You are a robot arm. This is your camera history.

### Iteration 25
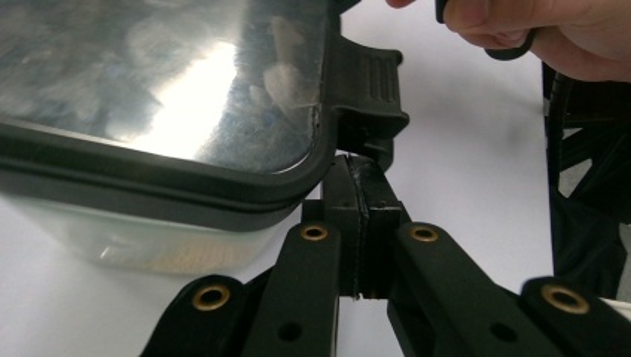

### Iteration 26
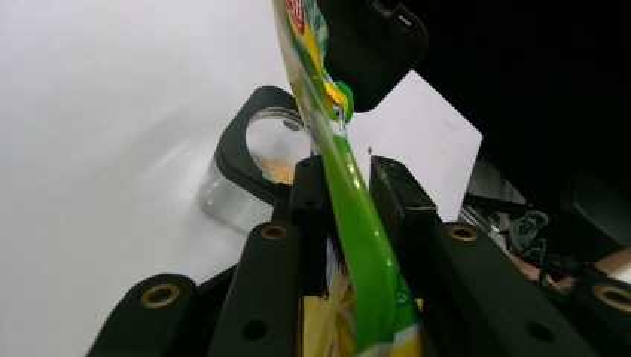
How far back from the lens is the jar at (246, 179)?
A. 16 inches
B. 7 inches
B. 7 inches
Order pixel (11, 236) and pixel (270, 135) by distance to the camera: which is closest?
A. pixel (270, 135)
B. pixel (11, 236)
B. pixel (11, 236)
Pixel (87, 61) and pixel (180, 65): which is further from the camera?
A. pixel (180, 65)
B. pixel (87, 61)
A. pixel (180, 65)
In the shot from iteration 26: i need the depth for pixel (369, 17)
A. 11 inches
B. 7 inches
B. 7 inches
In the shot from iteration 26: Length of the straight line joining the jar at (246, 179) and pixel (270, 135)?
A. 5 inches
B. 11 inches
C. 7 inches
A. 5 inches
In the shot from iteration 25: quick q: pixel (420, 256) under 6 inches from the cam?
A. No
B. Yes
B. Yes
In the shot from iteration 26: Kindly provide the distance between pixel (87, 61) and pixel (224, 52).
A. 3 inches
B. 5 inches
B. 5 inches
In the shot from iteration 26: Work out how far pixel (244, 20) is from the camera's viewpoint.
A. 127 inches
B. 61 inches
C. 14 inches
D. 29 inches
C. 14 inches
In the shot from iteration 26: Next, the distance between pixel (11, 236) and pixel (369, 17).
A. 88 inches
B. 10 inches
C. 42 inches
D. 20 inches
B. 10 inches
